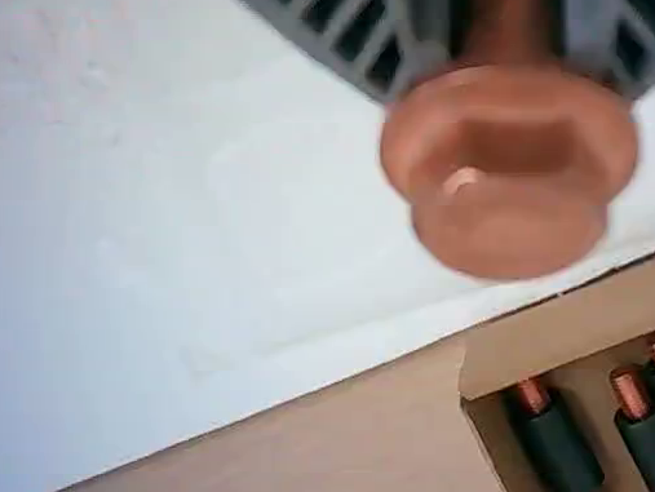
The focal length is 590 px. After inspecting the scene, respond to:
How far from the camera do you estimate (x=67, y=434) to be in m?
0.30

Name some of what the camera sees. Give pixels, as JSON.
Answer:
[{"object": "copper bolt", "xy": [509, 169]}, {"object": "cardboard box", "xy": [561, 341]}]

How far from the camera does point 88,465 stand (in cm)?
30.3

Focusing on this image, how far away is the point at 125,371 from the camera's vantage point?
31.0 cm

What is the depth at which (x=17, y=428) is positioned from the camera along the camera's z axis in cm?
30.4

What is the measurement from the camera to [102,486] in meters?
0.30

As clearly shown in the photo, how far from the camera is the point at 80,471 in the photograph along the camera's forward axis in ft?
0.99

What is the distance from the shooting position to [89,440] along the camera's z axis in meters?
0.30
